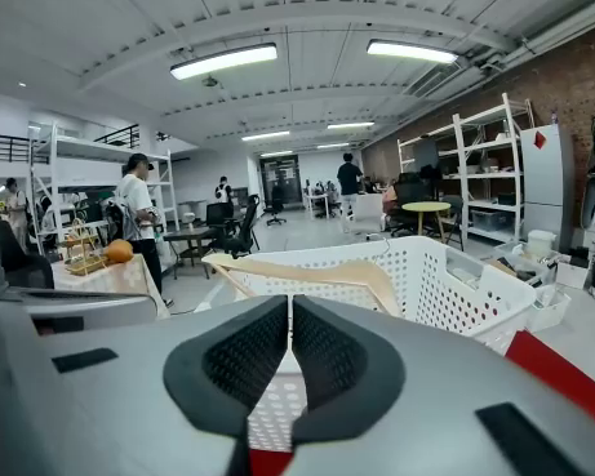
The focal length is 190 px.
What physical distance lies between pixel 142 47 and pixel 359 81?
3.407m

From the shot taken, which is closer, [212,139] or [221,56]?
[221,56]

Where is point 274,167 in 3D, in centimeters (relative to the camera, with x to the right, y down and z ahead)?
(-68.0, -205.0, 536.9)

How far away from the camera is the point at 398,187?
9.790ft

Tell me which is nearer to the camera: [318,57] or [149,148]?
[318,57]

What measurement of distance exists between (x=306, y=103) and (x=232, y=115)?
5.503ft

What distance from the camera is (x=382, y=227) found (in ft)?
9.284

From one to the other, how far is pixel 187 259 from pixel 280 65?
12.076 feet

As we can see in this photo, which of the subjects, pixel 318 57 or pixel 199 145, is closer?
pixel 318 57

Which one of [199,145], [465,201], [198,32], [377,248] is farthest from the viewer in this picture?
[199,145]

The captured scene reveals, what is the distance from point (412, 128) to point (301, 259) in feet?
17.601

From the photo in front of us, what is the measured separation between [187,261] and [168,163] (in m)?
1.799

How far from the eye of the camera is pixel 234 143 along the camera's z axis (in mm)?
4712

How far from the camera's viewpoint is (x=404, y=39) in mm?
1529

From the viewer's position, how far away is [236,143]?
4715 millimetres

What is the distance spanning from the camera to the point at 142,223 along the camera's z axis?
159.4 centimetres

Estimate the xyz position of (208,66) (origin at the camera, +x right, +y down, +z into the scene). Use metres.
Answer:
(-0.972, -1.799, 1.468)

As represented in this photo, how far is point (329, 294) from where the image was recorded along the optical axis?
14.98 inches

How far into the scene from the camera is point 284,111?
151.38 inches

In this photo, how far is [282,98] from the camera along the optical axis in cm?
304.9

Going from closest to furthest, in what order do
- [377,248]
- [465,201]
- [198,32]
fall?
[377,248] → [198,32] → [465,201]

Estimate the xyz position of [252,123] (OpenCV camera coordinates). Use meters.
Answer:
(-1.152, -2.864, 4.278)

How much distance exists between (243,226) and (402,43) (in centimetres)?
305.0
